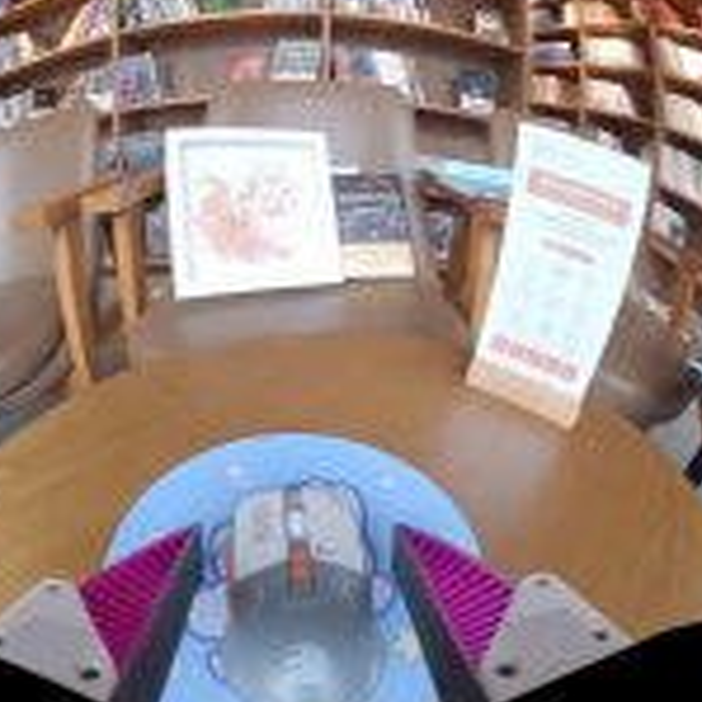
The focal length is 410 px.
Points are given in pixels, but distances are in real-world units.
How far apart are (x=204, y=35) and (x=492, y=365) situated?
1.94m

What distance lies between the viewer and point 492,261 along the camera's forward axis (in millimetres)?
645

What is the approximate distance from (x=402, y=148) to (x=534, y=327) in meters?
0.65

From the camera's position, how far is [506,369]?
0.33 metres

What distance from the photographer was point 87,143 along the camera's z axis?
0.69m

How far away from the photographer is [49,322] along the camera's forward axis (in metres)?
0.56

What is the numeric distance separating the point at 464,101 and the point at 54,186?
64.71 inches

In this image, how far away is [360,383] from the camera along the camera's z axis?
1.088 ft

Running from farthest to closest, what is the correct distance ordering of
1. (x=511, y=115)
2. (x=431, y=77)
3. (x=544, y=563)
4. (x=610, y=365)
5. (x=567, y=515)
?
1. (x=431, y=77)
2. (x=511, y=115)
3. (x=610, y=365)
4. (x=567, y=515)
5. (x=544, y=563)

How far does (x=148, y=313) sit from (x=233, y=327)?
0.16 meters

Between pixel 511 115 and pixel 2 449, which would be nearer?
pixel 2 449

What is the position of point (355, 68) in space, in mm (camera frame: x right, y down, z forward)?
(56, -1145, 1380)

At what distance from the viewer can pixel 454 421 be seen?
30.2 cm

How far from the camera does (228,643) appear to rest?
0.12 m

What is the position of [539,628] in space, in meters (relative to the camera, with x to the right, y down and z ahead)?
(0.049, 0.065, 0.075)

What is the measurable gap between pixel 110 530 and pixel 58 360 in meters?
0.54

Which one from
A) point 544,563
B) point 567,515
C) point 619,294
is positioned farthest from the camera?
point 619,294

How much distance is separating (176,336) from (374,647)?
0.50m

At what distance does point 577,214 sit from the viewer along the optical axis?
0.25 m

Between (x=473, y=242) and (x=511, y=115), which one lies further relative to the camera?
(x=511, y=115)

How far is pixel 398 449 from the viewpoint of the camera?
0.27 meters

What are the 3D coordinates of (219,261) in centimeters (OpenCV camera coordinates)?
(-21.3, -15.0, 64.3)
